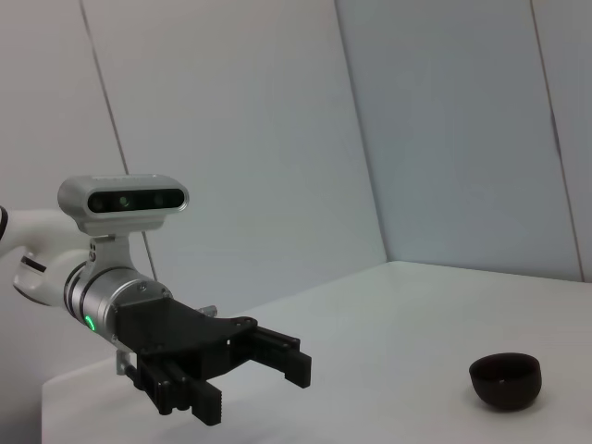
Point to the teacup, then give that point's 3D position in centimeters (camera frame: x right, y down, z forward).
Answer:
(505, 379), at (15.9, 12.3, 44.3)

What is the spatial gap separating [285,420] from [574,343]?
270mm

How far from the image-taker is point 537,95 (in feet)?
2.155

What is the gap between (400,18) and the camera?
0.814 m

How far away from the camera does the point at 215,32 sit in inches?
33.77

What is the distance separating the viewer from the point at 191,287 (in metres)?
0.861

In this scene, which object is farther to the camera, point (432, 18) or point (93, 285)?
point (432, 18)

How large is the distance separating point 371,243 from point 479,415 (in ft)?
1.892

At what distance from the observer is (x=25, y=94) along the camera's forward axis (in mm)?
754

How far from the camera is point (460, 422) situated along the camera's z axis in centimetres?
42.0

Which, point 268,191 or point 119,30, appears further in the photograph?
point 268,191

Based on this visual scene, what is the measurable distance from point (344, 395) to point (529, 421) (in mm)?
165

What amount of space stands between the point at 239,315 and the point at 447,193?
1.222 ft

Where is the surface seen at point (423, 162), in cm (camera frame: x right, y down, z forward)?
(18.5, -9.3, 85.7)

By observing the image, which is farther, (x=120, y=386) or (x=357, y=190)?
(x=357, y=190)

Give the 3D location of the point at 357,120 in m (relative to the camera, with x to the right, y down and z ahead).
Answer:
(0.095, -0.177, 0.966)

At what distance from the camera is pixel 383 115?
0.910 m

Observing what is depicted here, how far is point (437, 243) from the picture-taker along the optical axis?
2.896 feet
